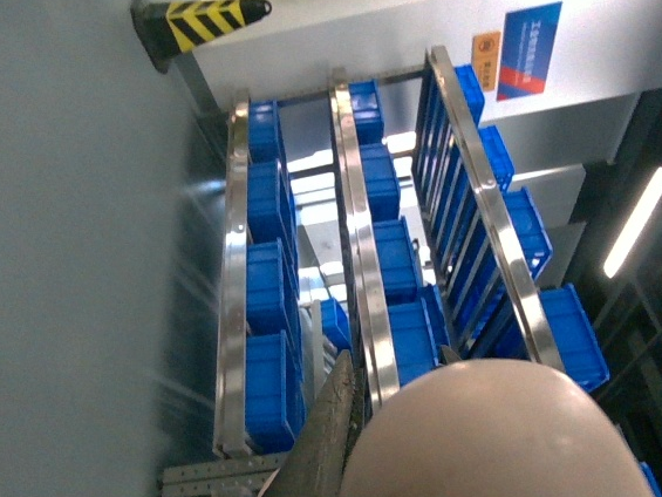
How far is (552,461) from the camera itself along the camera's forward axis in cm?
6.9

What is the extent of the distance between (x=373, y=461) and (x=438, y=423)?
1.3 cm

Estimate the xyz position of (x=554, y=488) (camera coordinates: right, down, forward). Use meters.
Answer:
(0.033, 0.035, 0.067)

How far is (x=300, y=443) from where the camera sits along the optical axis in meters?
0.078

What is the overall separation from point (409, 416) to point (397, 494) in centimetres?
1.3

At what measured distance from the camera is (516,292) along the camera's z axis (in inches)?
66.39

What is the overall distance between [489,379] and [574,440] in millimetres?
16

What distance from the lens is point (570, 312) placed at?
166.6cm

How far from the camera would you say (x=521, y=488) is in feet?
0.221

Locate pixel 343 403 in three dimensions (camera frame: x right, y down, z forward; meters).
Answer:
(0.002, 0.029, 0.087)

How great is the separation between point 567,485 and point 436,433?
0.020m

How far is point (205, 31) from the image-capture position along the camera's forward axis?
2.386 meters

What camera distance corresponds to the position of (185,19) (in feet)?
7.654

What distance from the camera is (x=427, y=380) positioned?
87 mm

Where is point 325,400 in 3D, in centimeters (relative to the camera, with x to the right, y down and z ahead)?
(-0.1, 2.9, 8.8)

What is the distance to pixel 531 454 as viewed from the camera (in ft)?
0.230
